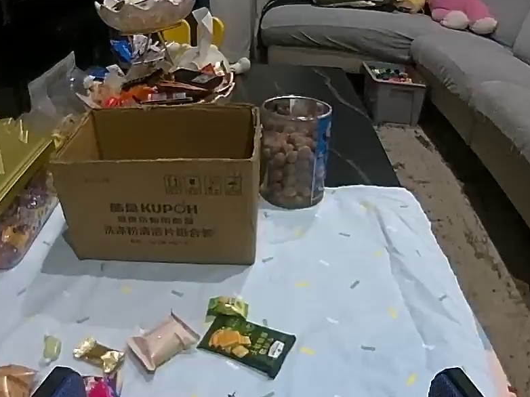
Q: which one is shorter in length in real life, the cardboard box at 162,185 or the packet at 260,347?
Options: the packet | the cardboard box
A: the packet
Q: If you start at the cardboard box at 162,185 and move toward the packet in the picture, do you go down or up?
Options: down | up
A: down
Q: Which way, left or right, should the cardboard box at 162,185 be dragged across the image to reach the packet?
Options: left | right
A: right
